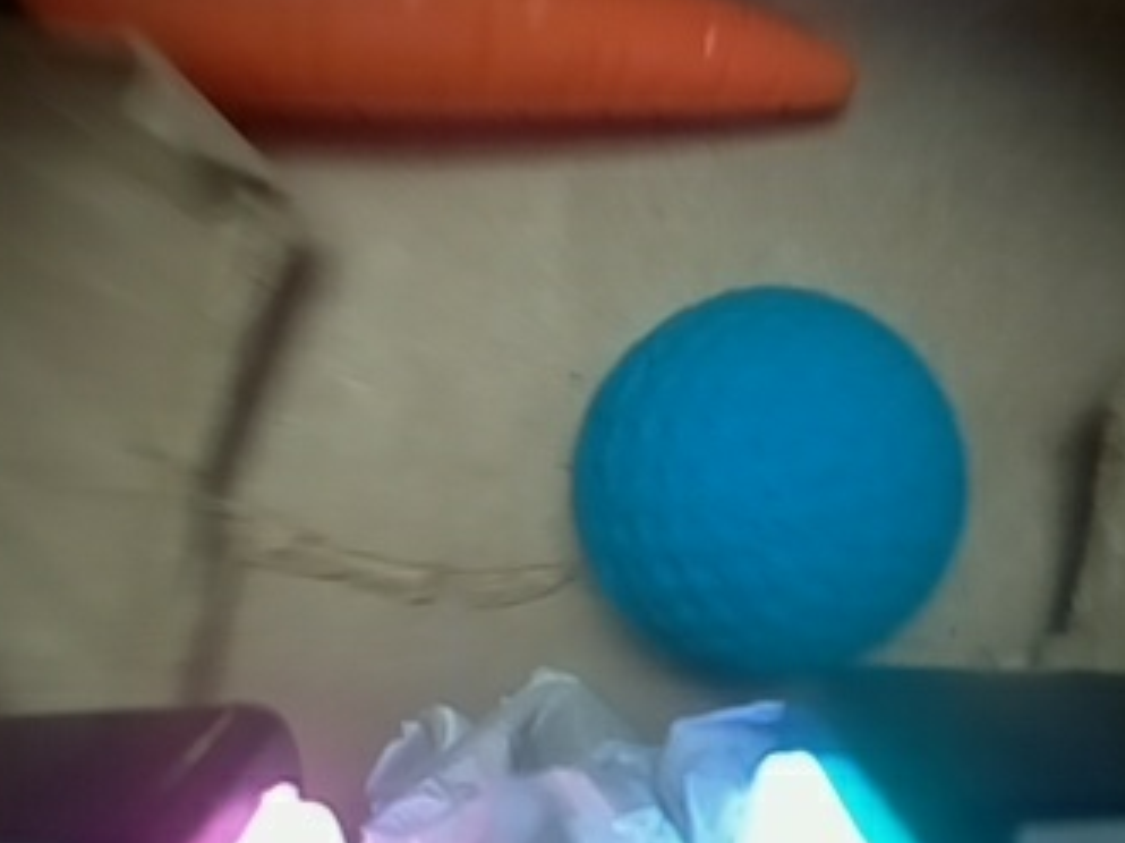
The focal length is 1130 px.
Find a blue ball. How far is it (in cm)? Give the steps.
Location: (769, 450)
Endpoints: (576, 482), (963, 482)
Span in the image = 963 - 576 = 387 px
Physical span ≈ 3.7 cm
Distance from the camera = focal length * physical span / span in the image = 1130 * 3.7 / 387 = 10.8 cm
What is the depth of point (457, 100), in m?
0.128
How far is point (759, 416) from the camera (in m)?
0.103
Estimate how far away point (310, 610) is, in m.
0.132
